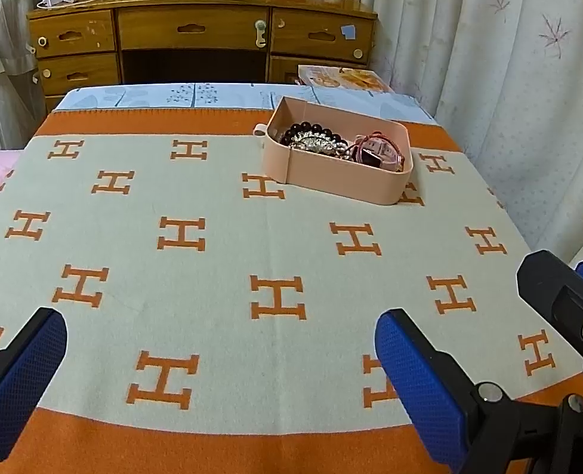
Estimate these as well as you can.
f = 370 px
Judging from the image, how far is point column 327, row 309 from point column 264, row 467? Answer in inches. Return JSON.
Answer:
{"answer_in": 5.6}
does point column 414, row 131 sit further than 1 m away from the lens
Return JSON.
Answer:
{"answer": false}
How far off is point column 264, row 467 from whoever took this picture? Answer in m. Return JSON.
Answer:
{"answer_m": 0.210}
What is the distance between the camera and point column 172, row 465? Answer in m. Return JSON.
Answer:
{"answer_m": 0.199}
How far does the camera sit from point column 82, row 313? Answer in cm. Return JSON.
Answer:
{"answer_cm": 26.3}
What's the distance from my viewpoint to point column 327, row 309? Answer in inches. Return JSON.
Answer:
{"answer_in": 12.2}
